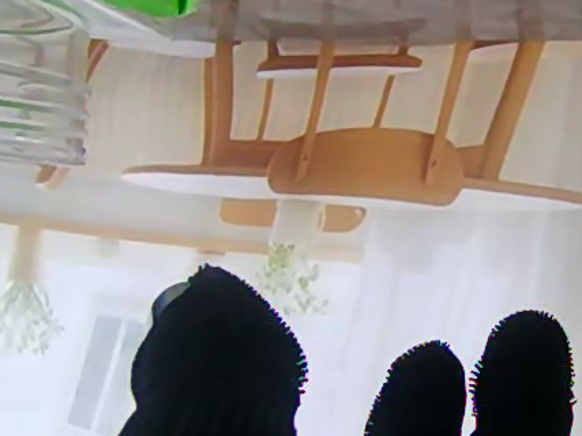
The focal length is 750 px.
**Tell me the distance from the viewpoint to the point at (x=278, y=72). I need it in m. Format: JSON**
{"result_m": 0.656}

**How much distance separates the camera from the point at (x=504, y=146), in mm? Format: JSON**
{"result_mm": 504}

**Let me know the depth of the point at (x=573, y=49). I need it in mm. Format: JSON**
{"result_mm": 497}

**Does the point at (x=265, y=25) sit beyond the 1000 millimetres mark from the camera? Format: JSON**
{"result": false}

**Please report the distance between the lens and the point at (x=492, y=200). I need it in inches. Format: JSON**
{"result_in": 19.5}

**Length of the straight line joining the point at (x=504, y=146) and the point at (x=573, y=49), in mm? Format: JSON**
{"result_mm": 82}

